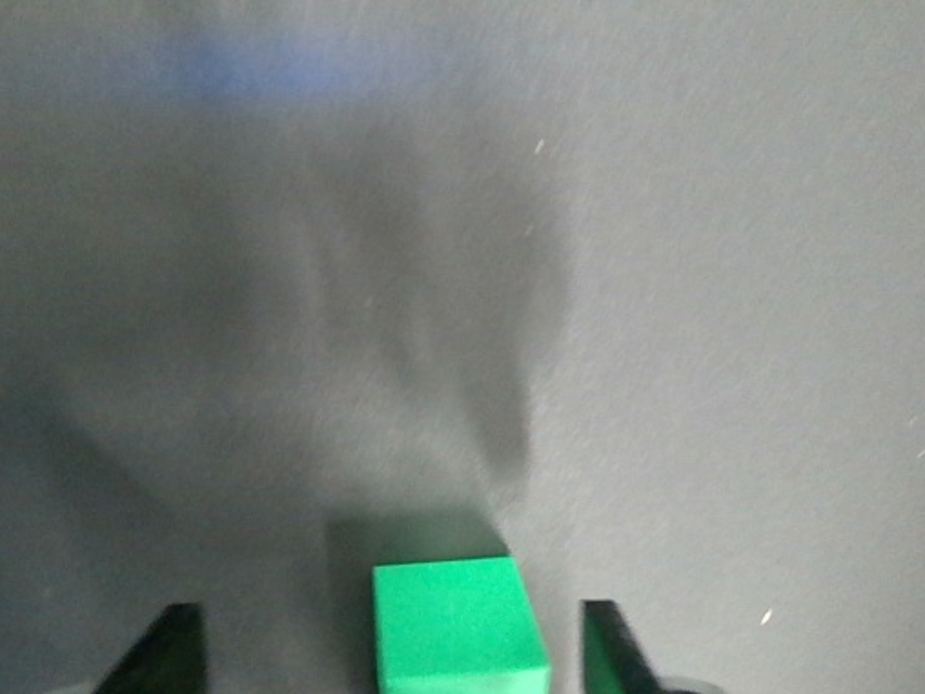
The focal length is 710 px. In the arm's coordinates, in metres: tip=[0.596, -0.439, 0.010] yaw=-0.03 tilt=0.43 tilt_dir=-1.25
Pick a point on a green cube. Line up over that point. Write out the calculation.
Green cube: at (463, 669)
Spot straight below the gripper: (394, 653)
Error right in the image ≈ 0.011 m
Error up in the image ≈ 0.017 m (measured parallel to the ground, though from here the point appears below the landing spot)
Image right, in the arm's axes = (cos(yaw), sin(yaw)) = (cos(-0.03), sin(-0.03)) = (1.000, -0.030)
Image up, in the arm's axes = (-sin(yaw), cos(yaw)) = (0.030, 1.000)
Move = error right * image right + error up * image up = 0.011 * (1.000, -0.030) + 0.017 * (0.030, 1.000) = (0.012, 0.017) m
New position = tip + move = (0.596, -0.439) + (0.012, 0.017) = (0.608, -0.422) m
Length of the move = sqrt(0.012^2 + 0.017^2) = 0.021 m
Lined up already (within 0.02 m)? 0.021 >= 0.02, so no
